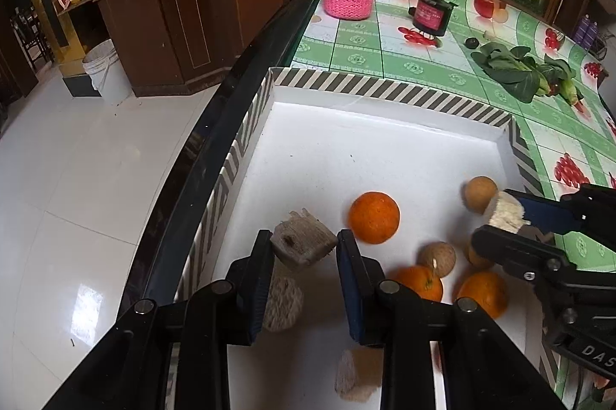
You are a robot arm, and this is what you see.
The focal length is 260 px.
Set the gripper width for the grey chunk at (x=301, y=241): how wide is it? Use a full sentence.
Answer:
The estimated width of the grey chunk at (x=301, y=241) is 2.4 cm.
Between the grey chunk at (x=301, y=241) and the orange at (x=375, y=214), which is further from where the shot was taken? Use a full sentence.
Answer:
Of the orange at (x=375, y=214) and the grey chunk at (x=301, y=241), the one with the larger depth is the orange.
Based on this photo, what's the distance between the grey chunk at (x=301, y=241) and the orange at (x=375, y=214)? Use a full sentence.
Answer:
The 3D distance between the grey chunk at (x=301, y=241) and the orange at (x=375, y=214) comes to 5.3 cm.
